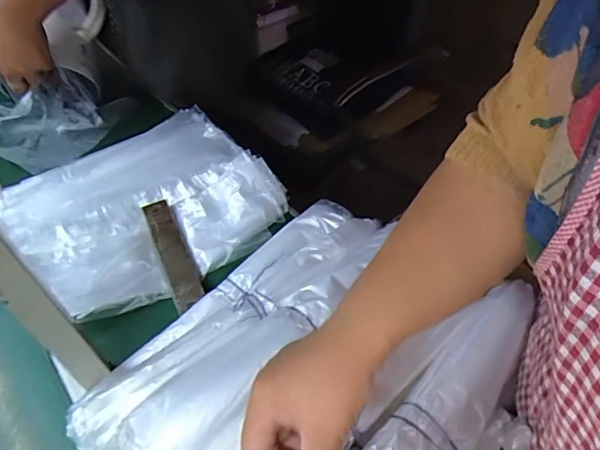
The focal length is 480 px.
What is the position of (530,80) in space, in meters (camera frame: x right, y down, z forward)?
(0.135, -0.084, 0.276)

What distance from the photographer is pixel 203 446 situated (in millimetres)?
430

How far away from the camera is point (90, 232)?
0.717 metres

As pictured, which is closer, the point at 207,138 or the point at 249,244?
the point at 249,244

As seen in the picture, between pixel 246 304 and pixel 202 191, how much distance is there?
269 mm

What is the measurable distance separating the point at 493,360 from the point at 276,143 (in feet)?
3.091

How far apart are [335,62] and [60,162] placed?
0.873m

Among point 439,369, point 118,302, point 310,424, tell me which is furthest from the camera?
point 118,302

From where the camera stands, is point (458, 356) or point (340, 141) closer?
point (458, 356)

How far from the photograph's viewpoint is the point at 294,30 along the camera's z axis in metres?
2.464

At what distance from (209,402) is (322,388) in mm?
182

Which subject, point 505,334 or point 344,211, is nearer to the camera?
point 505,334

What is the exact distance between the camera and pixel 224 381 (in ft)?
1.508

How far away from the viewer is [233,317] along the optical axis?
51.4 centimetres

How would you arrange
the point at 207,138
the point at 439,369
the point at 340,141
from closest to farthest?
1. the point at 439,369
2. the point at 207,138
3. the point at 340,141

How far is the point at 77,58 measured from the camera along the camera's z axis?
35.41 inches

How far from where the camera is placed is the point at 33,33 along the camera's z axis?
30.34 inches

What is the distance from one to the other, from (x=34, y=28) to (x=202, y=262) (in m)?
0.457

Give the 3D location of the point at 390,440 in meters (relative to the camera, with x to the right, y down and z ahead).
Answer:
(0.079, 0.187, 0.416)

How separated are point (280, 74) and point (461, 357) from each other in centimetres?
114.6

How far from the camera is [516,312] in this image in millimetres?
481

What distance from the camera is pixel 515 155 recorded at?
0.316m

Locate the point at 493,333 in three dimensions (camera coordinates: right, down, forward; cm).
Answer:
(19.2, 10.8, 47.1)
